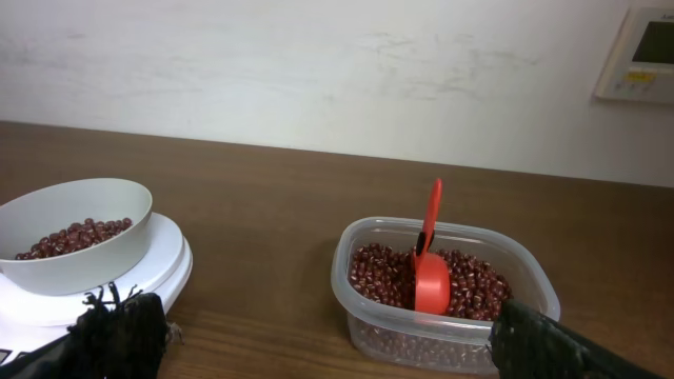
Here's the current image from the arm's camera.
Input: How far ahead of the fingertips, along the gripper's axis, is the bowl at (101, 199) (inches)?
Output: About 9in.
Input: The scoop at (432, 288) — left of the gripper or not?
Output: No
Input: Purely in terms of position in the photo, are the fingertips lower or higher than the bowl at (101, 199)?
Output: The fingertips are lower in the photo.
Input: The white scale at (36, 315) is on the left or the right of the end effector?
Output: The answer is left.
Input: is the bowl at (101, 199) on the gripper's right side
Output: No
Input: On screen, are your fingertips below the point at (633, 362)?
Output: No.
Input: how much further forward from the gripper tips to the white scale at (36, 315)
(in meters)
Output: 0.11m ahead.
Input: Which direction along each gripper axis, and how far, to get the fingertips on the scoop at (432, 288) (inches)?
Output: Go 3in to the right, 4in down and 5in forward.
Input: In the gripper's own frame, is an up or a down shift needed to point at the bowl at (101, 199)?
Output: For pointing at the bowl at (101, 199), the required vertical shift in gripper coordinates is down.
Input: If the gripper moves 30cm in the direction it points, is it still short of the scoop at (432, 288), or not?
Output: No
